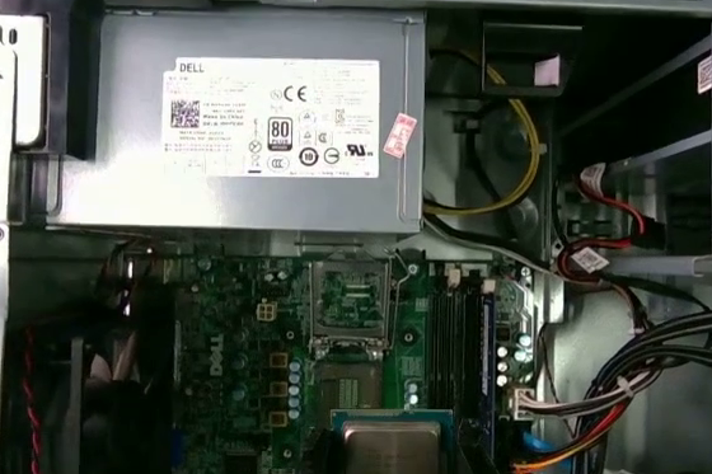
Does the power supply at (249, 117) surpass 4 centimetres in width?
yep
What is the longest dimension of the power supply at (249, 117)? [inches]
4.5 inches
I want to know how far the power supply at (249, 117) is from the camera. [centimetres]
18.0 centimetres
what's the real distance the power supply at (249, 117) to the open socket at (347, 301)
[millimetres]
164 millimetres
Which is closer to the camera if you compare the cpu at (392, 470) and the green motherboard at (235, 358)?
the cpu
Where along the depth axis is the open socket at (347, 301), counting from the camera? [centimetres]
32.0 centimetres
